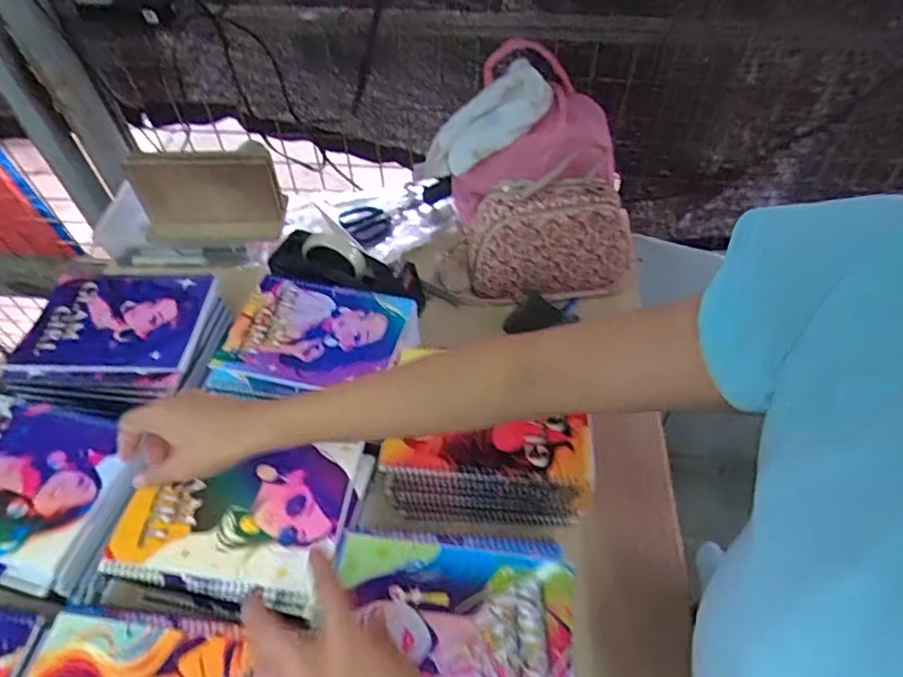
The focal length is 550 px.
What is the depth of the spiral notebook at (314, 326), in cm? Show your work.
Edges: (234, 320), (403, 349)
Physical size ≈ 19.7 cm
Size in the image = √((403 − 234)² + (349 − 320)²) = 171 px
Distance = focal length × physical size ÷ size in the image = 550 × 19.7 ÷ 171 = 63.4 cm
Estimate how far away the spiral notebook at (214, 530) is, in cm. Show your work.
Edges: (112, 532), (343, 530)
Physical size ≈ 21.3 cm
Size in the image = √((343 − 112)² + (532 − 530)²) = 231 px
Distance = focal length × physical size ÷ size in the image = 550 × 21.3 ÷ 231 = 50.7 cm
